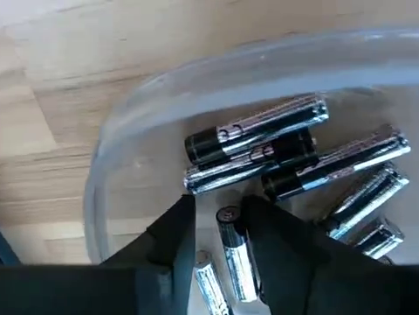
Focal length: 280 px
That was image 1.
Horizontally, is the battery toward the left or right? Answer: right
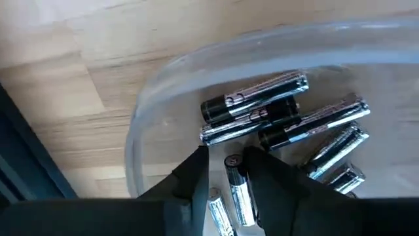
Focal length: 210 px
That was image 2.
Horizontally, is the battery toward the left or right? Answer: right
